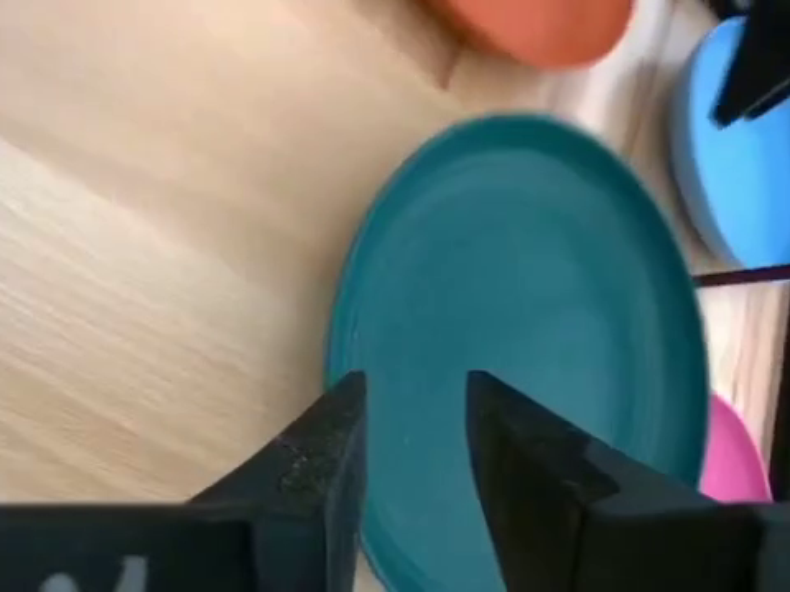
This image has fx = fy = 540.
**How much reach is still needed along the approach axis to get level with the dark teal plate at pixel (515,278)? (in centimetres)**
about 12.0 centimetres

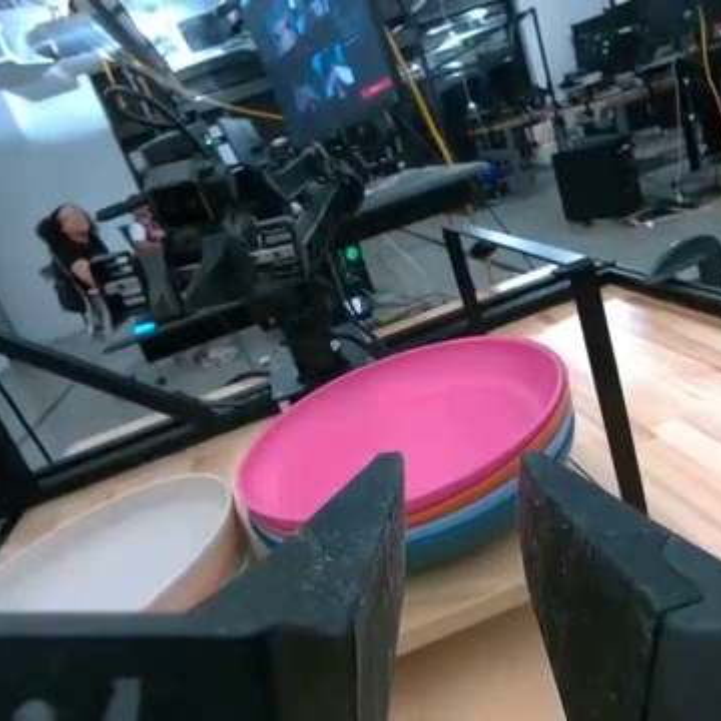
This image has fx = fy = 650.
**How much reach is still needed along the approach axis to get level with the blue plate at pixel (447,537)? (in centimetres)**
about 14.0 centimetres

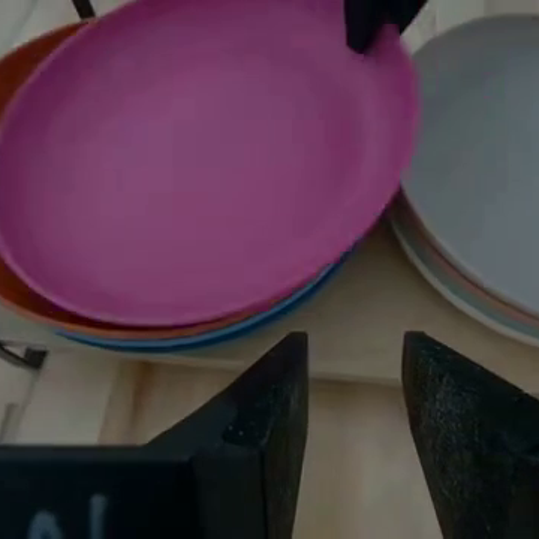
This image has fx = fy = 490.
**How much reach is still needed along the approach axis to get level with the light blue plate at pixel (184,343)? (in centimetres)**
about 7.5 centimetres

